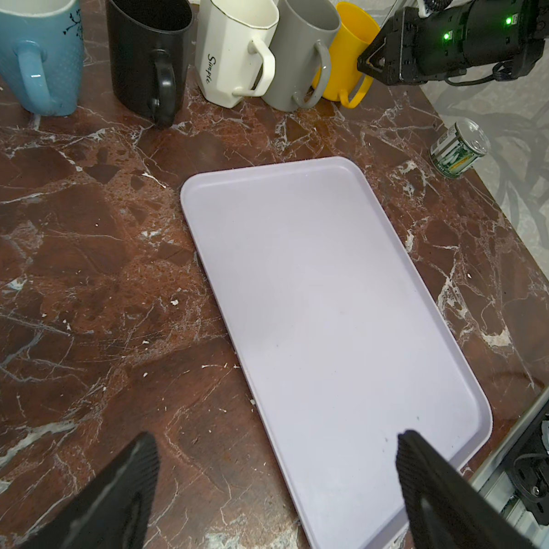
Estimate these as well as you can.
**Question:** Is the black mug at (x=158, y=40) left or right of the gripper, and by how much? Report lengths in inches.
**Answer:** Taken left-right from the claw, the black mug at (x=158, y=40) is located 4.2 in left.

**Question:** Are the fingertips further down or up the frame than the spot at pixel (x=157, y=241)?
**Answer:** The fingertips are further down in the frame.

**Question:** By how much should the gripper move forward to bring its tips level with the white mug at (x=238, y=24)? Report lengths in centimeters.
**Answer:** Looking down the gripper's axis, the fingertips are behind the white mug at (x=238, y=24) by 32.5 cm.

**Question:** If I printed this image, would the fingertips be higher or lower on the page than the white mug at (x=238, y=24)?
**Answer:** The fingertips are lower in the image.

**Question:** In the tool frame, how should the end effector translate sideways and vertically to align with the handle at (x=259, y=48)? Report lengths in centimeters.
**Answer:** Aligning the claw with the handle at (x=259, y=48) in the end effector's frame takes 1.4 cm left and 14.0 cm up.

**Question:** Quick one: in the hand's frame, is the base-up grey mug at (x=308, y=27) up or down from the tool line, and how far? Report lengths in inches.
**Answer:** The TCP, moving up or down in the end effector's frame to center on the base-up grey mug at (x=308, y=27), needs to go 6.5 in up.

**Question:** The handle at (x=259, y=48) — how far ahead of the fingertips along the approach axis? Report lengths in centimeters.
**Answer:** Only counting the approach direction, the handle at (x=259, y=48) is forward of the fingertip plane by 32.8 cm.

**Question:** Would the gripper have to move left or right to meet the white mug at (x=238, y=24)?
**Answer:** For alignment with the white mug at (x=238, y=24), the direction of travel is left.

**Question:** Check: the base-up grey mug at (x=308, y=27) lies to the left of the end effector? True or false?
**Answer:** False

